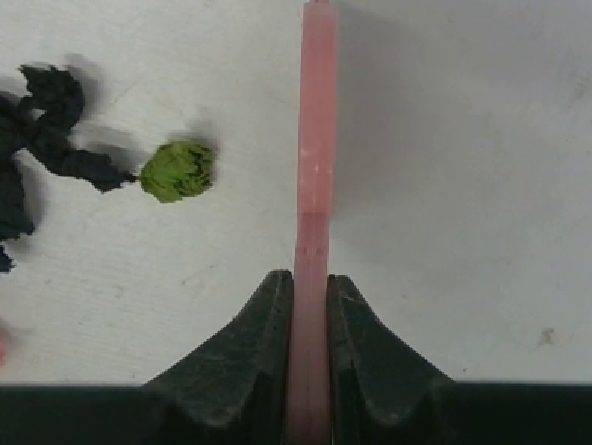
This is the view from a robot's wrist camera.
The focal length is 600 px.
Tell me the distance from the viewpoint to point x=211, y=15. Report lengths in inches. 10.4 inches.
Tell me the distance from the viewpoint to point x=439, y=338. Report lengths in inches. 13.3 inches.
Tell me the distance from the viewpoint to point x=265, y=239. Report lengths in inches. 12.2 inches.
Tell me the distance from the viewpoint to point x=202, y=97. Report lengths in inches. 11.0 inches.
